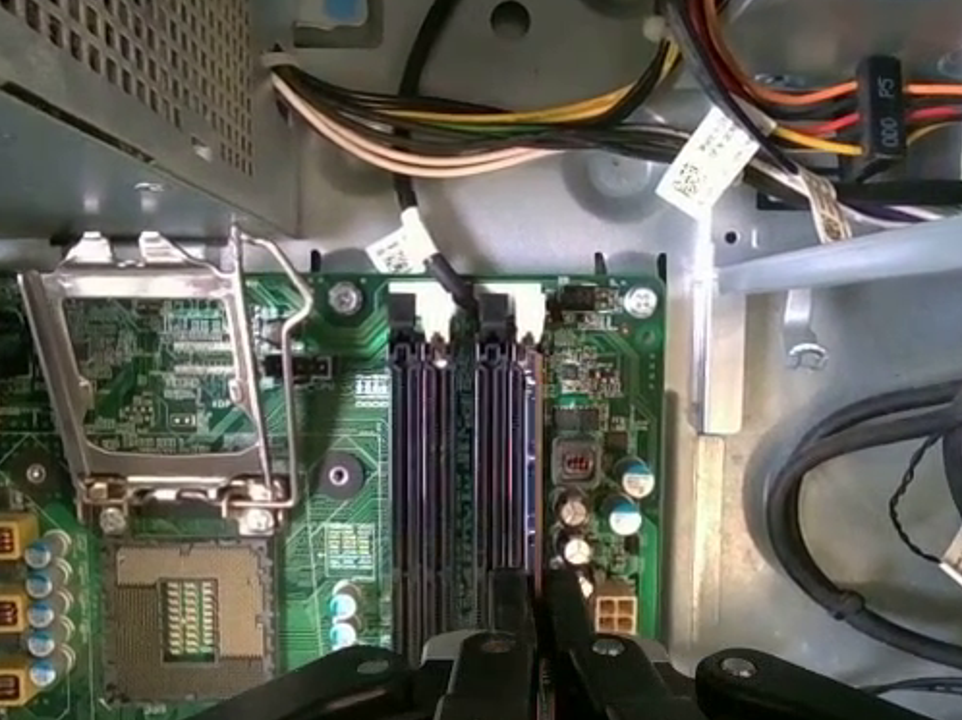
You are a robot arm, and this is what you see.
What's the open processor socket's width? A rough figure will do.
The real width of the open processor socket is roughly 4 centimetres.

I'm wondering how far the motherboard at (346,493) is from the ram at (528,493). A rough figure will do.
The segment joining the ram and the motherboard has a length of 5 centimetres.

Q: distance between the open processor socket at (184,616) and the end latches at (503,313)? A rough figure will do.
Going straight from the open processor socket to the end latches covers 11 centimetres.

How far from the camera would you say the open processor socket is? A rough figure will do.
The distance from the camera to the open processor socket is 19 centimetres.

